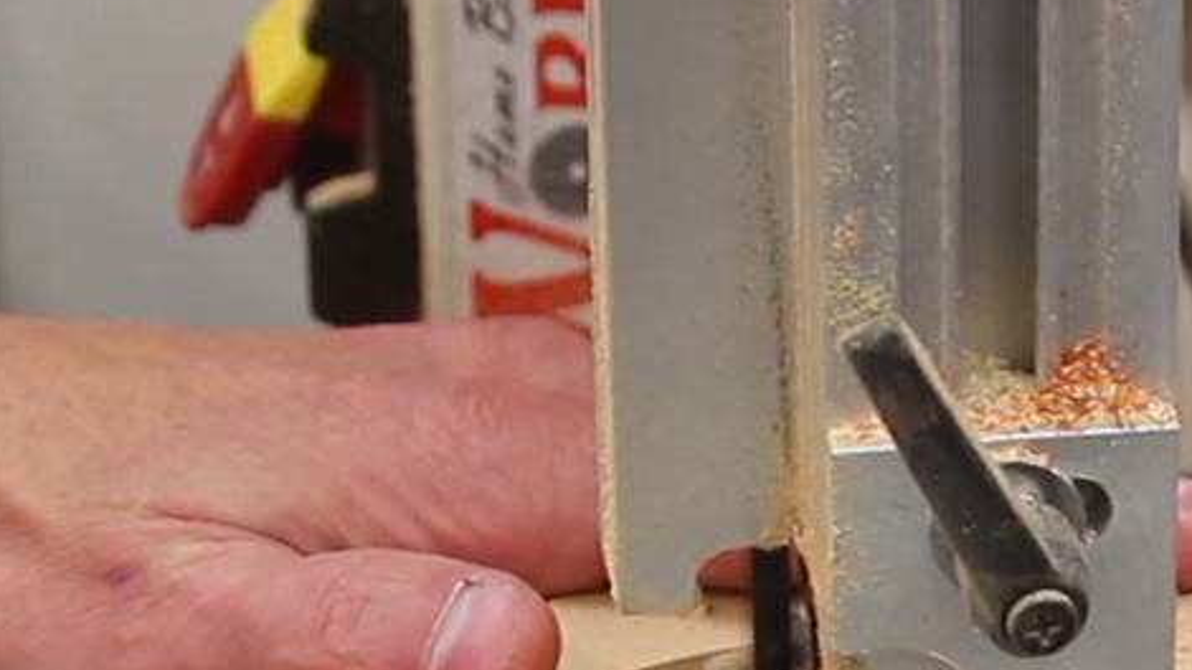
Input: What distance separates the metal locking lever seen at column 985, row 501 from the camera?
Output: It's roughly 0.565 m from the lens.
